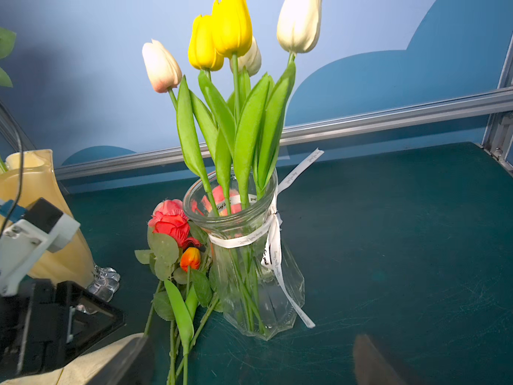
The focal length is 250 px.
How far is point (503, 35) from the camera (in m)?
0.432
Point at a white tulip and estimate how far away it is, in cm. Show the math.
Location: (306, 16)
Edge pixels: (278, 25), (320, 26)
Apparent size = √((320 - 278)² + (26 - 25)²) = 42 px
Physical size ≈ 3.3 cm
Distance from the camera = focal length · physical size / apparent size = 250 · 3.3 / 42 = 19.6 cm
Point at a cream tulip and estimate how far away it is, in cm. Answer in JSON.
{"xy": [251, 59], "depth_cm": 23.6}
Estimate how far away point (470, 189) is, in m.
0.424
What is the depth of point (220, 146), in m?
0.260
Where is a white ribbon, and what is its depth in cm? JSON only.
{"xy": [271, 259], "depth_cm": 25.1}
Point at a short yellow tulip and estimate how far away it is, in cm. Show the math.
Location: (231, 25)
Edge pixels: (212, 28), (251, 28)
Apparent size = 251 - 212 = 39 px
Physical size ≈ 3.3 cm
Distance from the camera = focal length · physical size / apparent size = 250 · 3.3 / 39 = 21.2 cm
